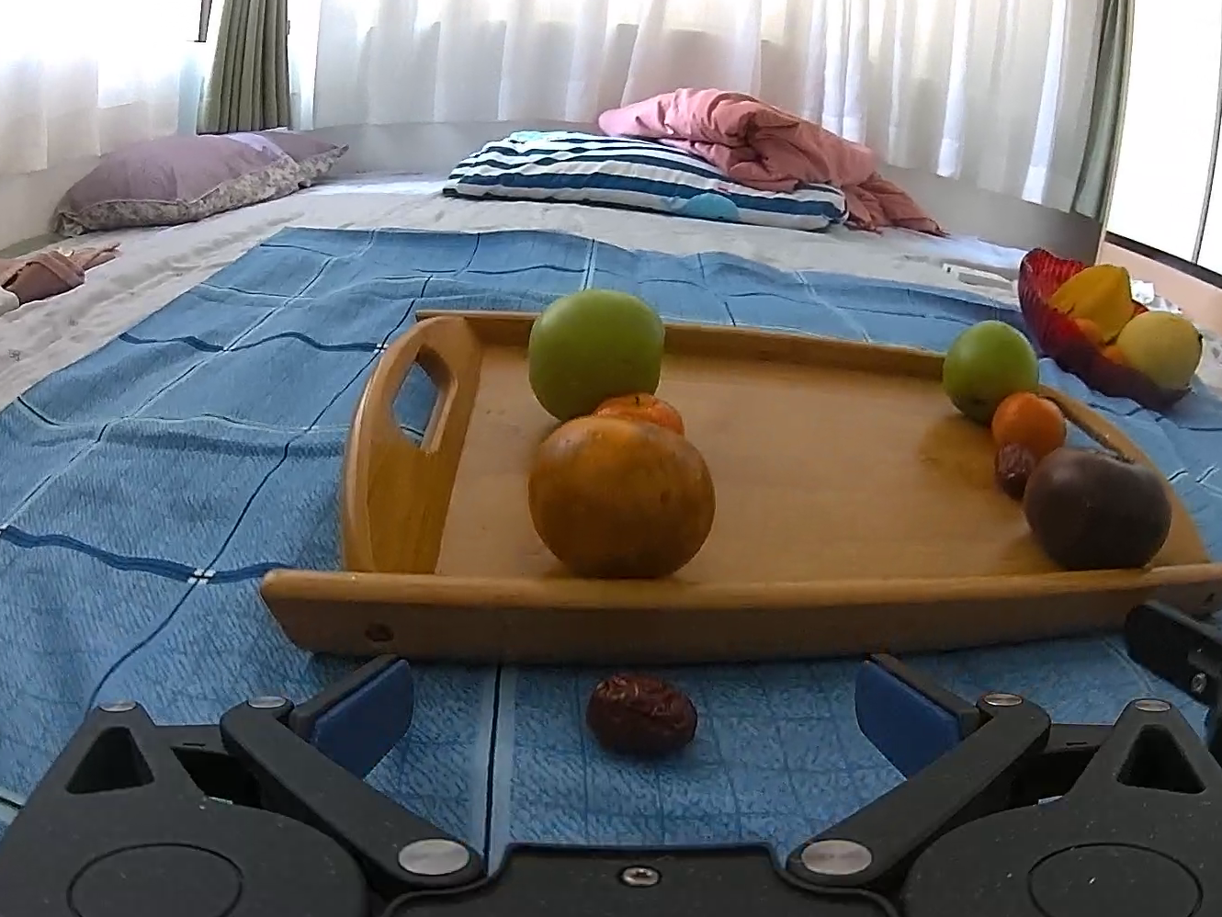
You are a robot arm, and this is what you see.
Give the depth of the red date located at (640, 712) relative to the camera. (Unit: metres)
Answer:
0.151 metres
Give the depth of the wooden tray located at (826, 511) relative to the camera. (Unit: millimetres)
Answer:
259 millimetres
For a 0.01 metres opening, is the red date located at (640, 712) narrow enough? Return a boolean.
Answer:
false
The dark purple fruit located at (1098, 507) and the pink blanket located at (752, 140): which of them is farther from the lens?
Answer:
the pink blanket
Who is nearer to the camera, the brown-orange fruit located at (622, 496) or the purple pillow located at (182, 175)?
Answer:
the brown-orange fruit
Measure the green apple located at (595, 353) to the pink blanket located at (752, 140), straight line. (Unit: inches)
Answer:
39.4 inches
